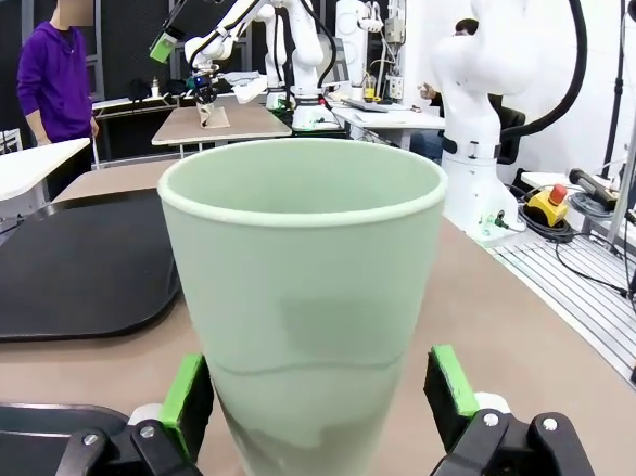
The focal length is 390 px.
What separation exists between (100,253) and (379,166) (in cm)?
37.5

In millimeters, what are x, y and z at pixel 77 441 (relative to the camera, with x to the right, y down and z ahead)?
(-63, 52, 79)

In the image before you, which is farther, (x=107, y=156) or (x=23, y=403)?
(x=107, y=156)

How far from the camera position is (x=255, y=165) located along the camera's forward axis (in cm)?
12.8

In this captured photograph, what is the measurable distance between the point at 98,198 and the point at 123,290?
281mm

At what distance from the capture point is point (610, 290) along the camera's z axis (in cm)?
58.9

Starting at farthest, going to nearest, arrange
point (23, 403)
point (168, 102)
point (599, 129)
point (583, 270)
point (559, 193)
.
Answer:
1. point (168, 102)
2. point (599, 129)
3. point (559, 193)
4. point (583, 270)
5. point (23, 403)

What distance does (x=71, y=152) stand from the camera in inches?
38.48

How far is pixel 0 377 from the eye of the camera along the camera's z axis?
0.703 feet

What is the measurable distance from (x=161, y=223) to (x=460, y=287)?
35.4cm

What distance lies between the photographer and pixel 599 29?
76.09 inches

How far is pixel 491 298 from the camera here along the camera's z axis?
33.0 cm

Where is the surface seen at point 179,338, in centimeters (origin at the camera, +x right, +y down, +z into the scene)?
(-10.5, 7.6, 27.7)

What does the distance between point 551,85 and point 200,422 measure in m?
3.248

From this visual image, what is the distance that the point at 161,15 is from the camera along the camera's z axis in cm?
364.6

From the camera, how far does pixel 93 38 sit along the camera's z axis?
3.535 meters

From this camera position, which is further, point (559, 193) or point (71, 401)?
point (559, 193)
